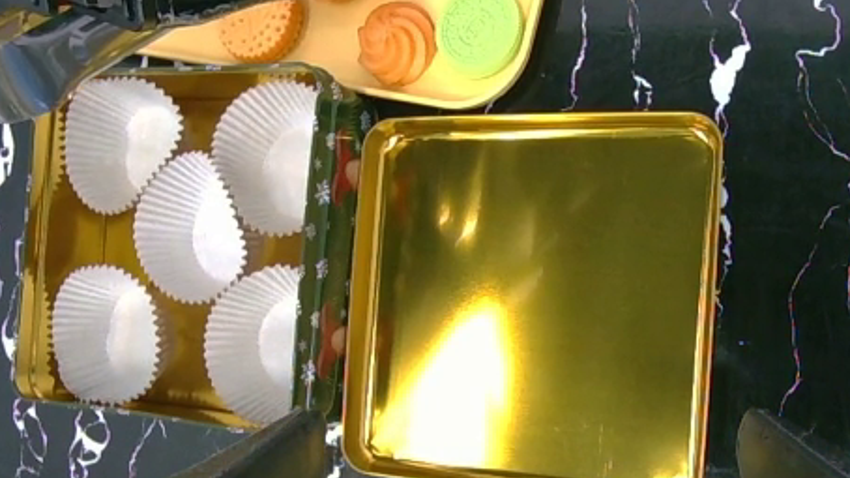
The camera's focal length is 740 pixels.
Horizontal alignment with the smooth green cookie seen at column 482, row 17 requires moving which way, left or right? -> Left
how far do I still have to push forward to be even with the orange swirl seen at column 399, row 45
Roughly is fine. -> 25 centimetres
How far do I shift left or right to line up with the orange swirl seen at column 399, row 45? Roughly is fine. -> Left: 6 centimetres
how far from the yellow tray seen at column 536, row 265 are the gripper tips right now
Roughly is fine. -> 21 centimetres
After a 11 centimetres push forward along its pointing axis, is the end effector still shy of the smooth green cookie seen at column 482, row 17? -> Yes
